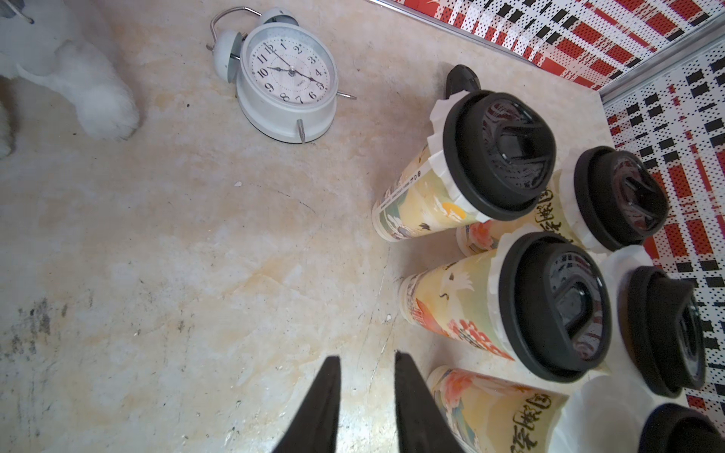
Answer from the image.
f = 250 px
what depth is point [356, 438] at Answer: 26.1 cm
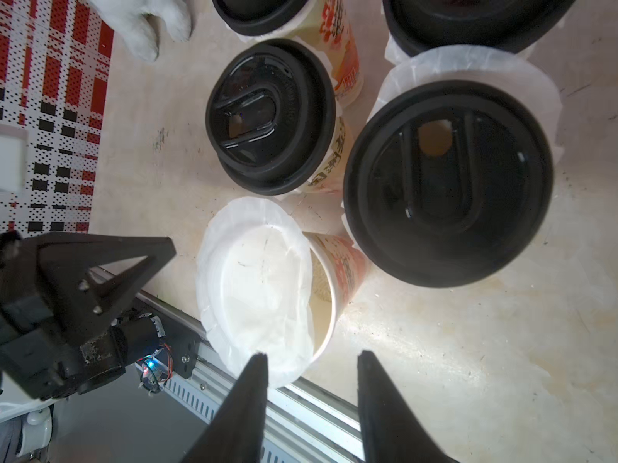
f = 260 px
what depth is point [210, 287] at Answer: 18.9 cm
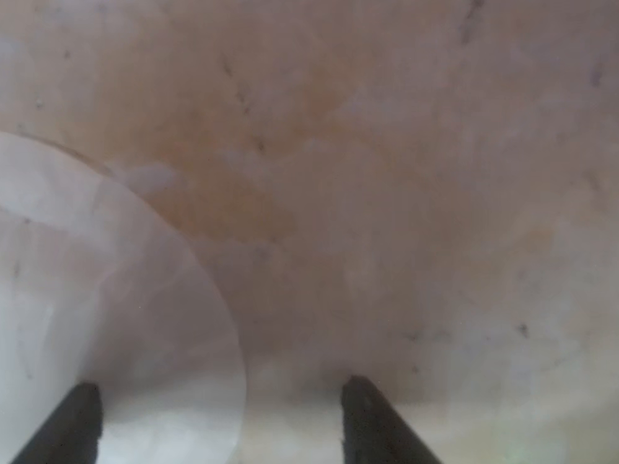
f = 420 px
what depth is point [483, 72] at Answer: 8.5 cm
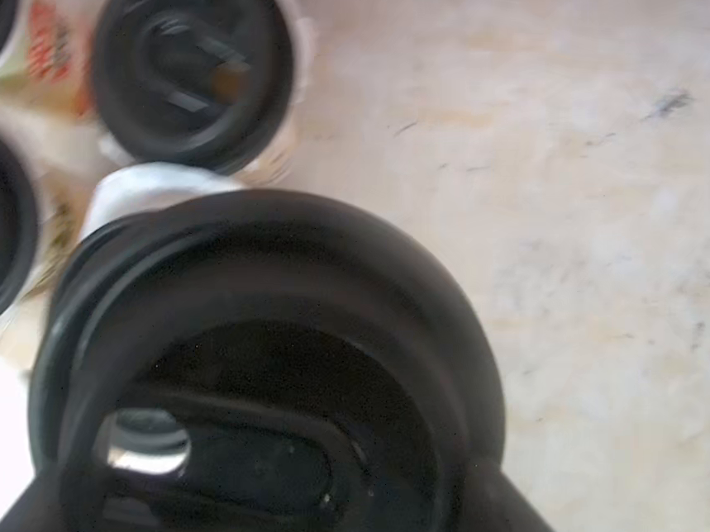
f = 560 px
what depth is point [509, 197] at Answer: 39.4 cm
